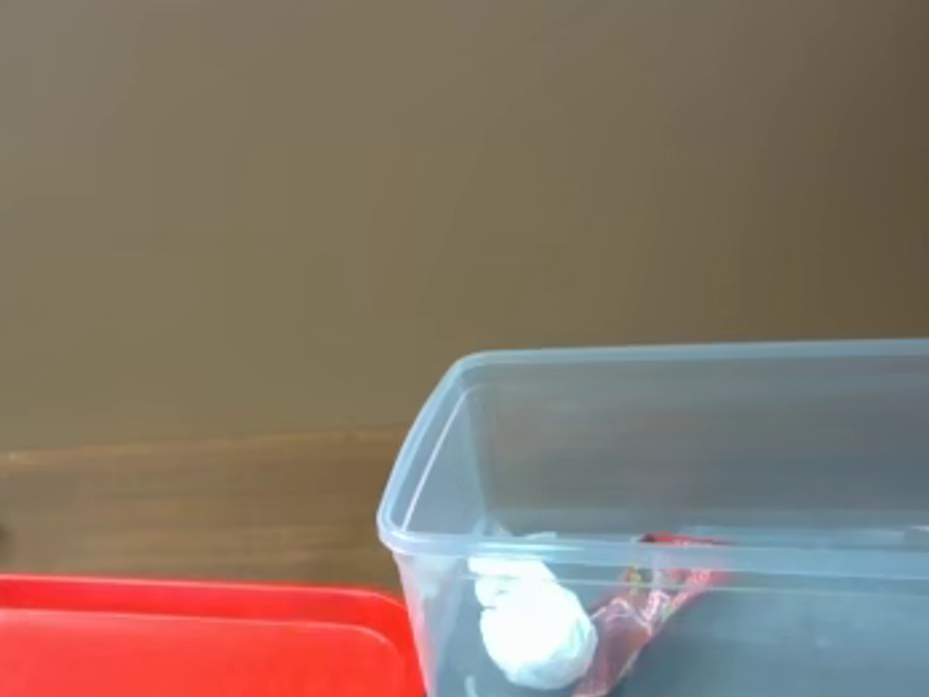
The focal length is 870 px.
Where would you grab the red wrapper, its right or left side, to pull it in toward the middle of the image?
Answer:
left
Where would you grab the red wrapper, its left or right side, to pull it out toward the nearest side edge of the image?
Answer:
right
